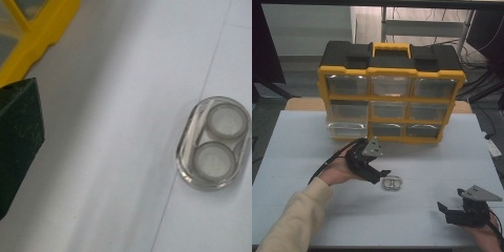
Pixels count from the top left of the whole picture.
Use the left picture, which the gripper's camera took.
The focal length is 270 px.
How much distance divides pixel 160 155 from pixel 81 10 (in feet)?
0.559

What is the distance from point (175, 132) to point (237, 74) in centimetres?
7.0

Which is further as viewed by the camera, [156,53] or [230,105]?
[156,53]

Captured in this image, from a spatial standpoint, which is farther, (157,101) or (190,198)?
(157,101)

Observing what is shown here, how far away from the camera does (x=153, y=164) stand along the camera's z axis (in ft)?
0.630

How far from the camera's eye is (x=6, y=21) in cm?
21.1

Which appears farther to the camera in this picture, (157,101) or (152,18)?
(152,18)

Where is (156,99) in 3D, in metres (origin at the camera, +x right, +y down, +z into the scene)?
(0.024, -0.021, 0.213)

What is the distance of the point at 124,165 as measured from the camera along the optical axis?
0.195m

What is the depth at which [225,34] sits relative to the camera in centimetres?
22.8

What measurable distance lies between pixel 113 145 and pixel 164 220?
0.208 ft

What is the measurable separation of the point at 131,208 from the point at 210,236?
0.052m

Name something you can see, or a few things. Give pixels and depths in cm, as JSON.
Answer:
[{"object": "case", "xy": [215, 142], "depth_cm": 17.4}]

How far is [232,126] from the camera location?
0.177 metres

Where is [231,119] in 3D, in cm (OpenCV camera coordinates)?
(7.0, -0.5, 17.9)

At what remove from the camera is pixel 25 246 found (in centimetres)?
18.4

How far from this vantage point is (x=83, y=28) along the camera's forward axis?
25.9 cm

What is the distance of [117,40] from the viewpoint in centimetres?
24.5
